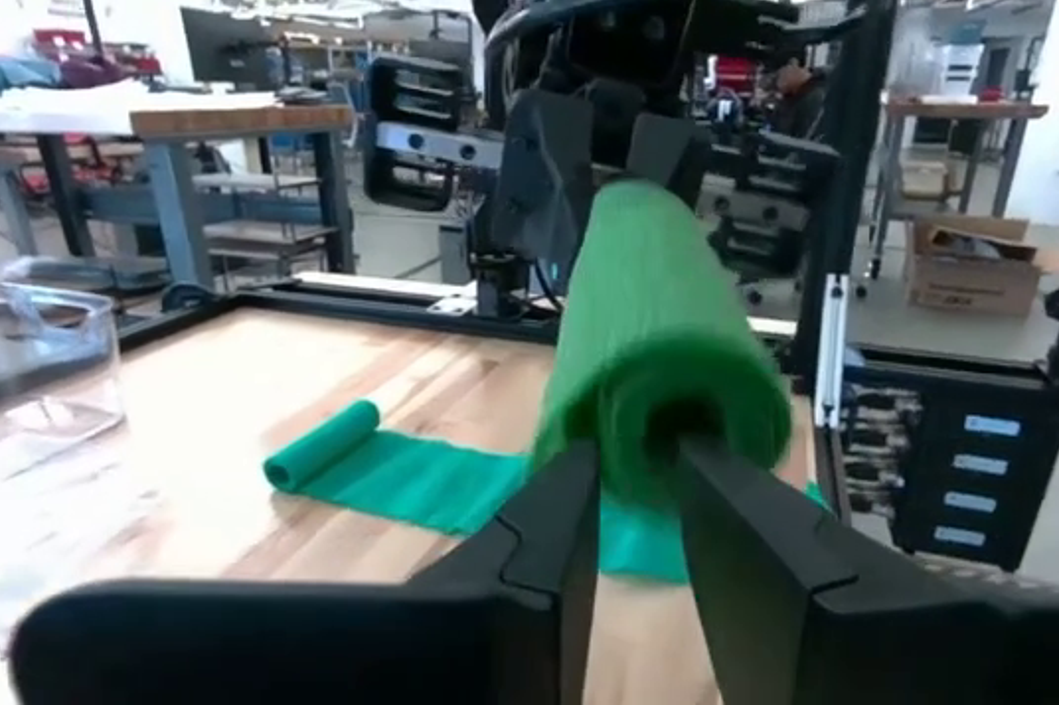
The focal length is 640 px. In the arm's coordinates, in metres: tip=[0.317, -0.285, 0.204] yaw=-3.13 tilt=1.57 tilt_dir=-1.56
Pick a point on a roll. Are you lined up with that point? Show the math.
Roll: at (649, 309)
Going straight down, the gripper lands at: (632, 466)
Error right in the picture ≈ 0.002 m
Error up in the picture ≈ 0.014 m
Picture right, in the arm's axes = (cos(yaw), sin(yaw)) = (cos(-3.13), sin(-3.13)) = (-1.000, -0.012)
Picture up, in the arm's axes = (-sin(yaw), cos(yaw)) = (0.012, -1.000)
Move = error right × picture right + error up × picture up = 0.002 × (-1.000, -0.012) + 0.014 × (0.012, -1.000) = (-0.002, -0.014) m
Target = tip + move = (0.317, -0.285) + (-0.002, -0.014) = (0.315, -0.299) m
Length of the move = √((-0.002)² + (-0.014)²) = 0.014 m
Lined up (within 0.02 m)? 0.014 < 0.02, so yes
